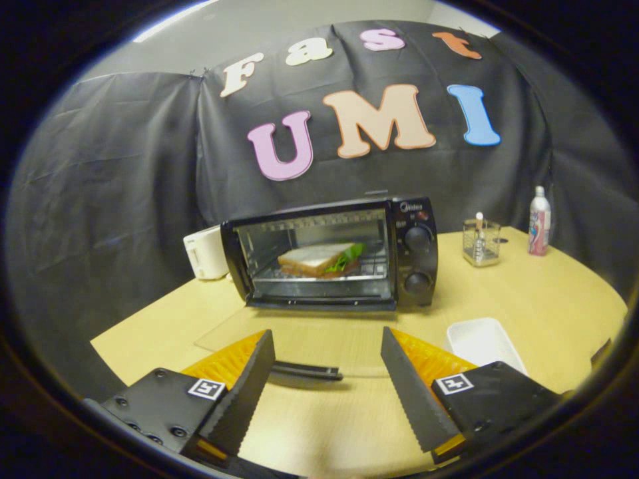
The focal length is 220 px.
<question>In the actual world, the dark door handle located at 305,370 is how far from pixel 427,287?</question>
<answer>Roughly 20.7 centimeters in a straight line.</answer>
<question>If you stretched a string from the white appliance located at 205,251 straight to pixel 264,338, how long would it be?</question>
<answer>Looks like 56.7 centimeters.</answer>
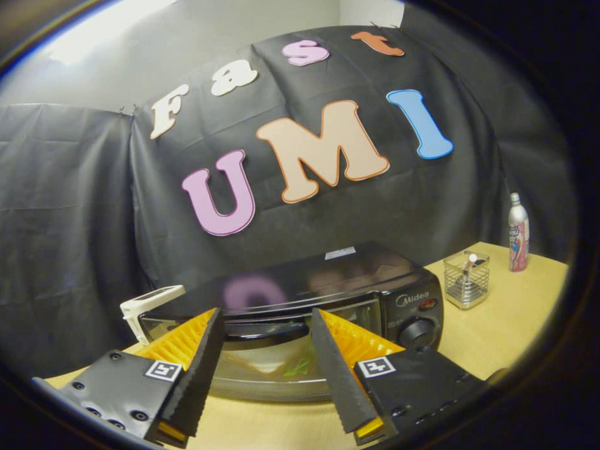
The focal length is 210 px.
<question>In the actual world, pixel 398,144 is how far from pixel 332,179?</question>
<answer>Roughly 26.4 centimeters in a straight line.</answer>
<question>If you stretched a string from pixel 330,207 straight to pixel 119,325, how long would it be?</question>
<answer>Looks like 94.4 centimeters.</answer>
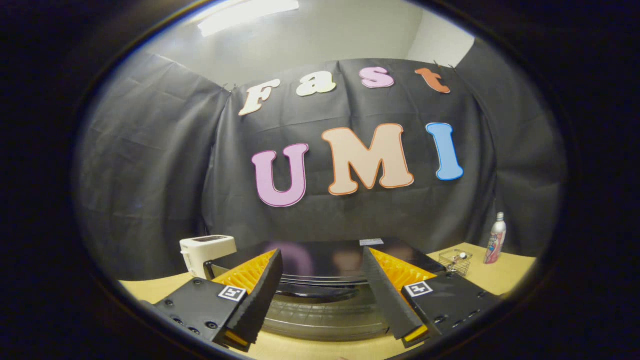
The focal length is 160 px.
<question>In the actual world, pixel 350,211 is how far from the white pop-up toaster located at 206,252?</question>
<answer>Roughly 55.8 centimeters in a straight line.</answer>
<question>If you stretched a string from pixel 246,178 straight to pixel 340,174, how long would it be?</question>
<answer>Looks like 46.8 centimeters.</answer>
